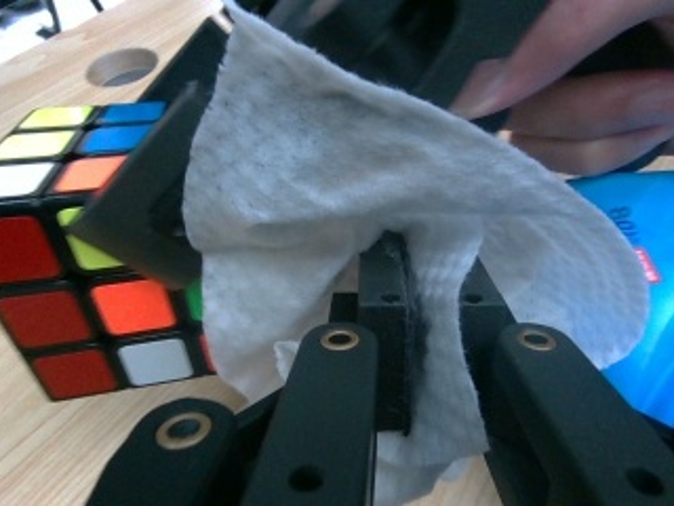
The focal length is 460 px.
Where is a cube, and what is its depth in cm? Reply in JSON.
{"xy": [49, 262], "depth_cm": 9.1}
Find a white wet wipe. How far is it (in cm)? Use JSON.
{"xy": [344, 190], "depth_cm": 7.4}
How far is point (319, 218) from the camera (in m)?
0.077
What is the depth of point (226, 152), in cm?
6.9
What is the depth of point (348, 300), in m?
0.085
